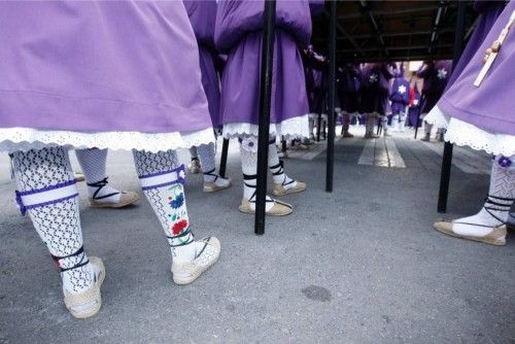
[INFO] depth at the white sock at pixel (55,211): 40 inches
[INFO] range to the rope-soled shoe at pixel (485,239): 56 inches
[INFO] deeper of pixel (165,124) and pixel (113,206): Pixel (113,206)
[INFO] 3D distance between the rope-soled shoe at pixel (485,239) and the white sock at pixel (55,211): 56 inches
[INFO] depth of pixel (96,110): 36 inches
[INFO] pixel (473,121) range from camera: 39 inches
